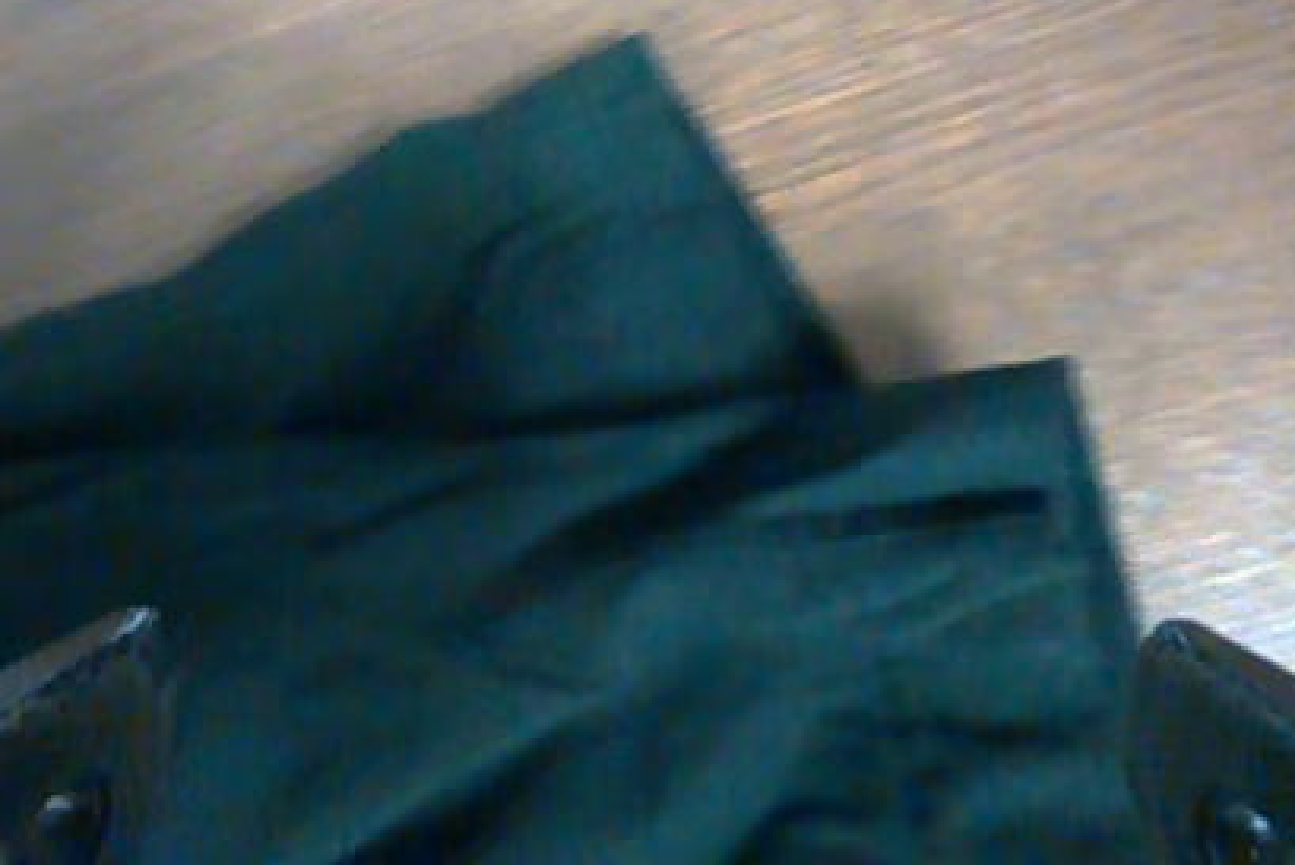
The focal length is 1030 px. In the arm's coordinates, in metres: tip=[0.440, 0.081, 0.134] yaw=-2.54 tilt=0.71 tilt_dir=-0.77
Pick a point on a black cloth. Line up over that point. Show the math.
Black cloth: at (628, 594)
Going straight down, the gripper lands at: (759, 608)
Gap right in the picture ≈ -0.031 m
Gap up in the picture ≈ 0.003 m
Picture right, in the arm's axes = (cos(yaw), sin(yaw)) = (cos(-2.54), sin(-2.54)) = (-0.824, -0.566)
Picture up, in the arm's axes = (-sin(yaw), cos(yaw)) = (0.566, -0.824)
Move = gap right × picture right + gap up × picture up = -0.031 × (-0.824, -0.566) + 0.003 × (0.566, -0.824) = (0.027, 0.015) m
Goal = tip + move = (0.440, 0.081) + (0.027, 0.015) = (0.467, 0.096) m
Distance to move = √(0.027² + 0.015²) = 0.031 m
Already lined up (within 0.02 m)? 0.031 ≥ 0.02, so no
